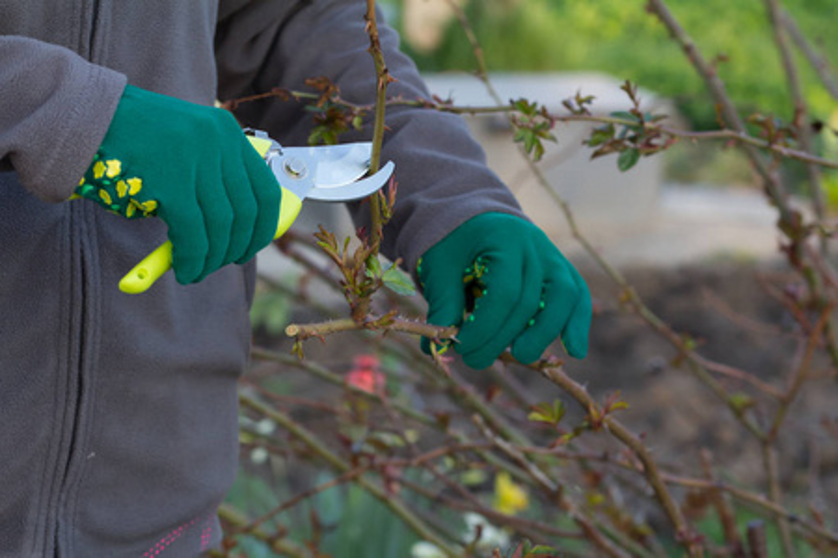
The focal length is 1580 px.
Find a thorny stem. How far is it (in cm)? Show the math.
Location: (369, 324)
Edge pixels: (285, 328), (455, 328)
Size in the image = 455 - 285 = 170 px
Actual size ≈ 10.6 cm
Depth = focal length × actual size / size in the image = 1580 × 10.6 / 170 = 98.5 cm
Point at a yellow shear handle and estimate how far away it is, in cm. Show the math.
Location: (164, 250)
Edge pixels: (120, 289), (289, 190)
Size in the image = √((289 - 120)² + (289 - 190)²) = 196 px
Actual size ≈ 12.6 cm
Depth = focal length × actual size / size in the image = 1580 × 12.6 / 196 = 101.6 cm
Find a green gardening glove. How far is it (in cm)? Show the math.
Location: (187, 181)
Edge pixels: (112, 121), (265, 244)
Size in the image = √((265 - 112)² + (244 - 121)²) = 196 px
Actual size ≈ 12.6 cm
Depth = focal length × actual size / size in the image = 1580 × 12.6 / 196 = 101.6 cm
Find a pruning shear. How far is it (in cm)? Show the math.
Location: (295, 186)
Edge pixels: (120, 281), (371, 147)
Size in the image = √((371 - 120)² + (281 - 147)²) = 285 px
Actual size ≈ 20.2 cm
Depth = focal length × actual size / size in the image = 1580 × 20.2 / 285 = 112.0 cm
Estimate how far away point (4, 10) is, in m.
1.078
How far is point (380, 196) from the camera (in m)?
1.032
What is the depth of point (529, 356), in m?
1.153
